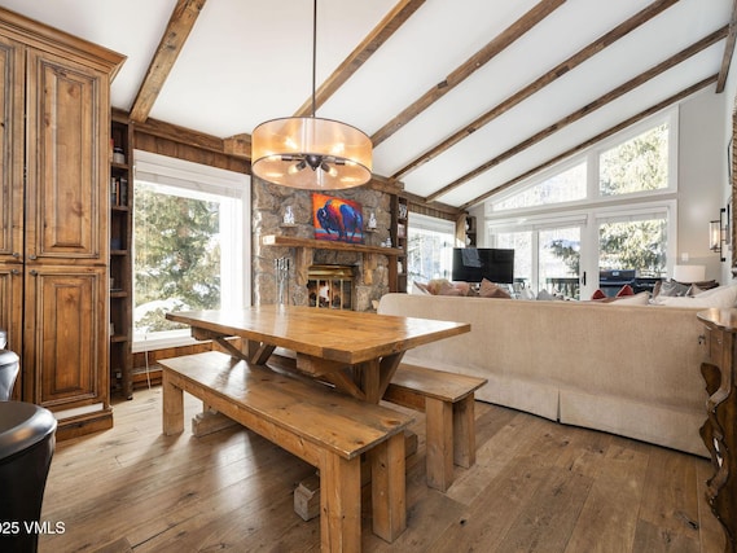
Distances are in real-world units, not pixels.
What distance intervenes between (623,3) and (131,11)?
415 cm

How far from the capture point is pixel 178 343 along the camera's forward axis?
363cm

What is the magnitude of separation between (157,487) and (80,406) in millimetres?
970

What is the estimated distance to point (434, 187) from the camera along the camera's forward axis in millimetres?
6542

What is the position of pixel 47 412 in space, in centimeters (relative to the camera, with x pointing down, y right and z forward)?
(28, -66, 80)

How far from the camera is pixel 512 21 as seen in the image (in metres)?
3.37

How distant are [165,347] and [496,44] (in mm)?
4261

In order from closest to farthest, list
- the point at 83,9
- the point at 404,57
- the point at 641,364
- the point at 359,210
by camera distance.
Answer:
the point at 641,364 < the point at 83,9 < the point at 404,57 < the point at 359,210

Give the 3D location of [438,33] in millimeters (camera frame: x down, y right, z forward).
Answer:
(-2187, 636, 3300)

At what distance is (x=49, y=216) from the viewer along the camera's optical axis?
2161 millimetres

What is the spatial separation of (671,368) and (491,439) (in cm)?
101

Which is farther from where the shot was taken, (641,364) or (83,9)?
(83,9)

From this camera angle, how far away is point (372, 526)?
139 cm

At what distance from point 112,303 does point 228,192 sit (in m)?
1.54

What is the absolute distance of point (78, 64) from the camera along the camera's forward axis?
223 centimetres

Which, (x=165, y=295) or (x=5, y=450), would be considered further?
(x=165, y=295)

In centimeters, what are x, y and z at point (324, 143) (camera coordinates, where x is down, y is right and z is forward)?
(-75, -24, 209)

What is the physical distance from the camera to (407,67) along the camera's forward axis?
144 inches

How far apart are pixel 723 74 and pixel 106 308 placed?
7.28 meters

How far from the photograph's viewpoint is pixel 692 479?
1588mm

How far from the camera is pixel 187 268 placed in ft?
12.5

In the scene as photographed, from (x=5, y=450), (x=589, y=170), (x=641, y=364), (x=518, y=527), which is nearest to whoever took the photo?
(x=5, y=450)

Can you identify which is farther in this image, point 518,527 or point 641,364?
point 641,364
